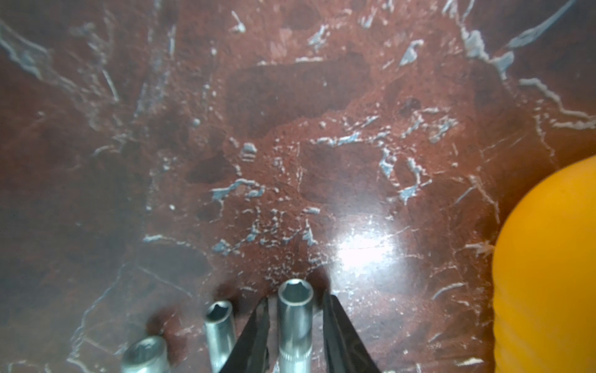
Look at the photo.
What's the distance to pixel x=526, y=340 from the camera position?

0.082 meters.

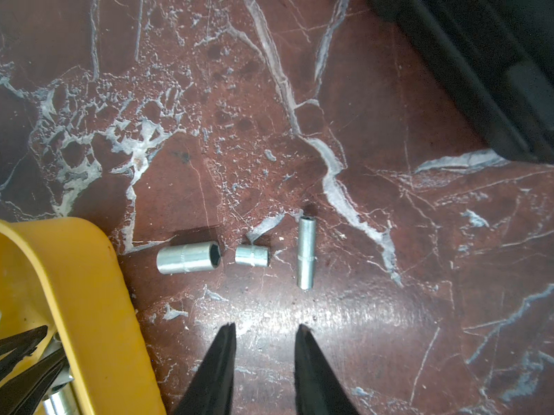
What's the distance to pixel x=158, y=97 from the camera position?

0.176 meters.

